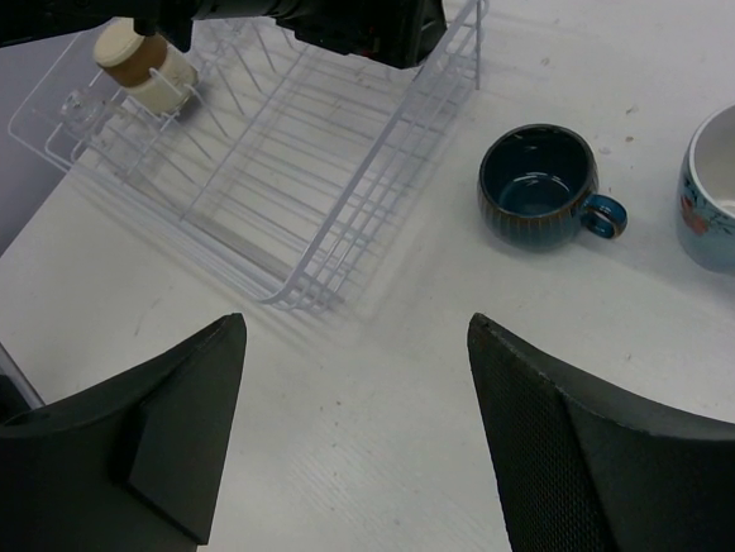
Starting at the light-blue mug at 706,213 and applying the offset to the dark-blue mug at 538,185 twice, on which side of the dark-blue mug at 538,185 do you land, right or left? left
Suppose the image is cut down the middle and the two halves trade places. Would the light-blue mug at 706,213 then sit in the right-hand half? no
If the lens is focused on the light-blue mug at 706,213, should I tell the photographer to turn the focus nearer or farther to sharpen the dark-blue mug at 538,185? farther
